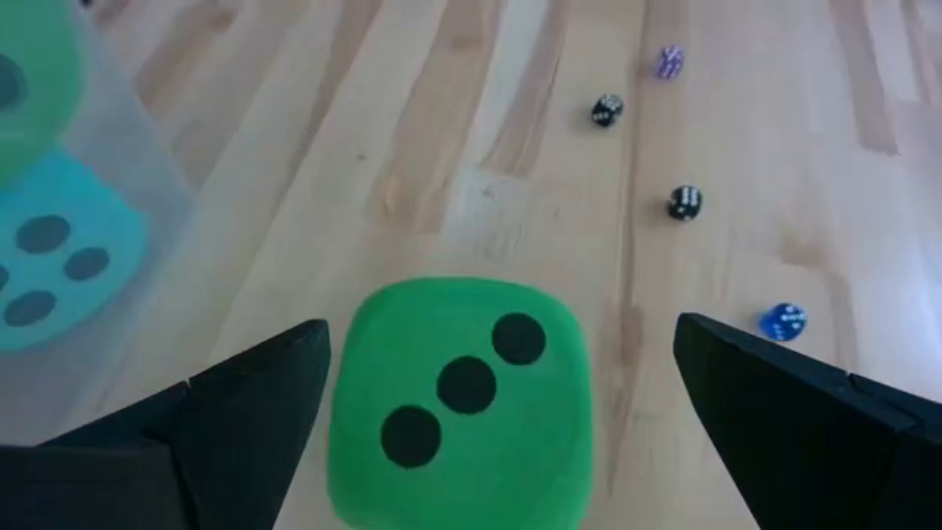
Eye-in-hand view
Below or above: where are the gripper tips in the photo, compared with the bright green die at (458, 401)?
above
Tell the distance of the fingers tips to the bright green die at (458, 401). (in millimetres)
40 millimetres
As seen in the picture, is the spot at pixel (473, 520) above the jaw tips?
no
